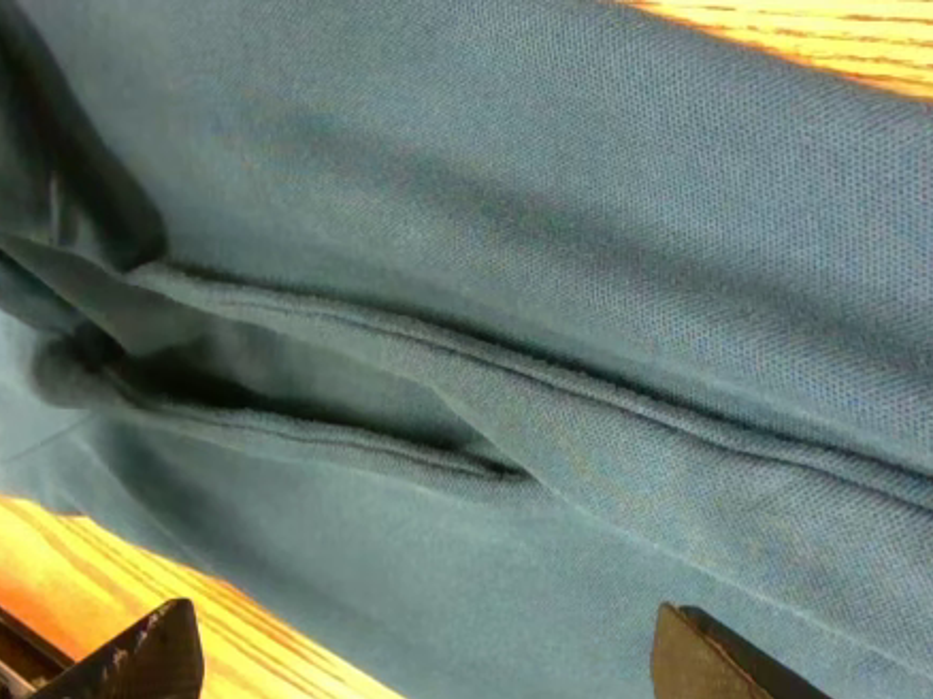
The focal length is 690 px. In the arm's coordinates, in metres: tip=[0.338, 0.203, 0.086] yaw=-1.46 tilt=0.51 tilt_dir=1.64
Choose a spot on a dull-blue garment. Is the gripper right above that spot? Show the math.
Dull-blue garment: pixel (518, 320)
Spot straight below the gripper: (605, 424)
Error right in the image: about -0.025 m
Error up in the image: about 0.018 m
Image right, in the arm's axes = (cos(yaw), sin(yaw)) = (cos(-1.46), sin(-1.46)) = (0.111, -0.994)
Image up, in the arm's axes = (-sin(yaw), cos(yaw)) = (0.994, 0.111)
Move = error right * image right + error up * image up = -0.025 * (0.111, -0.994) + 0.018 * (0.994, 0.111) = (0.015, 0.027) m
Target = tip + move = (0.338, 0.203) + (0.015, 0.027) = (0.353, 0.230) m
Length of the move = sqrt(0.015^2 + 0.027^2) = 0.031 m
Lined up (within 0.02 m)? 0.031 >= 0.02, so no
